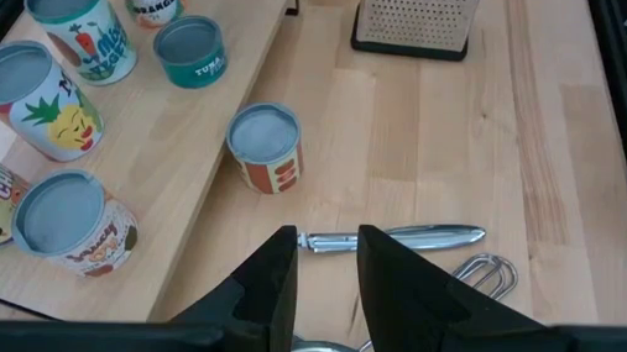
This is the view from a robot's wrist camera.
Compare the depth of the point at [120, 238] and the point at [226, 204]; which is closer to the camera?
Answer: point at [120, 238]
Give the depth of the point at [32, 4] relative to the camera. [cm] Digits only.
Answer: 32.9
is the camera less than 20 cm away from the point at [343, 289]
(Y/N)
Answer: N
How far away does the point at [261, 201] sit from the point where this was shot in cm? Digits only.
Answer: 37.1
Now find how far the point at [120, 238] is from the point at [343, 289]. [cm] Digits only.
Answer: 17.8
From this vantage point, how far off is the point at [262, 237] in cm? Digits only.
Answer: 35.4
how far away is the point at [475, 171] from the camera in this shot
[cm] Digits only.
Answer: 38.2
